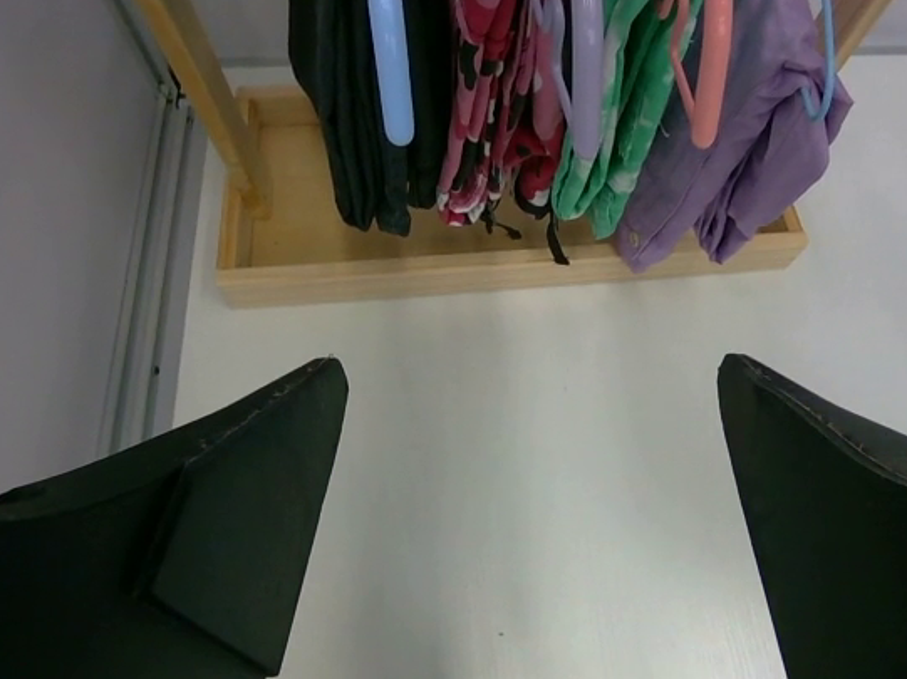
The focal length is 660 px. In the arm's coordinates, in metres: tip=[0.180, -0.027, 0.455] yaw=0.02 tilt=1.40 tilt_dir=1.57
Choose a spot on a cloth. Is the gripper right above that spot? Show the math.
Cloth: at (726, 190)
Going straight down, the gripper lands at: (482, 582)
Offset right in the image ≈ 0.168 m
Offset up in the image ≈ 0.253 m
Image right, in the arm's axes = (cos(yaw), sin(yaw)) = (cos(0.02), sin(0.02)) = (1.000, 0.020)
Image up, in the arm's axes = (-sin(yaw), cos(yaw)) = (-0.020, 1.000)
Move = offset right × image right + offset up × image up = 0.168 × (1.000, 0.020) + 0.253 × (-0.020, 1.000) = (0.163, 0.256) m
Target = tip + move = (0.180, -0.027) + (0.163, 0.256) = (0.343, 0.229) m
Distance to move = √(0.163² + 0.256²) = 0.303 m
Lined up (within 0.02 m)? 0.303 ≥ 0.02, so no
